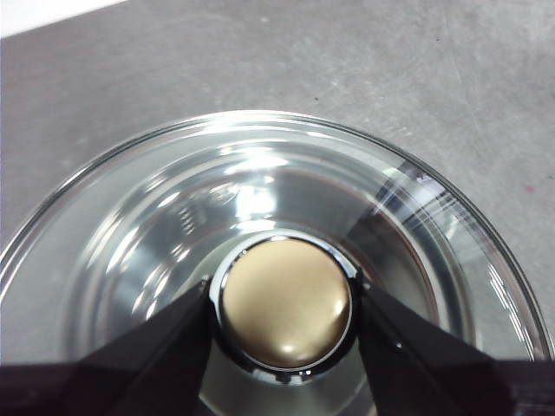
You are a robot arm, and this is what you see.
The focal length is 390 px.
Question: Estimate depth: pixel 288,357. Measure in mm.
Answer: 101 mm

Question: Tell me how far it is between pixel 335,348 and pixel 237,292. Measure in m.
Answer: 0.030 m

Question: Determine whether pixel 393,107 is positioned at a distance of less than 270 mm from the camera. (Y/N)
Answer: N

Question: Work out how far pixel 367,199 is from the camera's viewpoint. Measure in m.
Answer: 0.188 m

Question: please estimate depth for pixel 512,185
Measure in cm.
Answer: 46.6 cm

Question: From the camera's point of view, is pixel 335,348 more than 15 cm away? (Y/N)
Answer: N

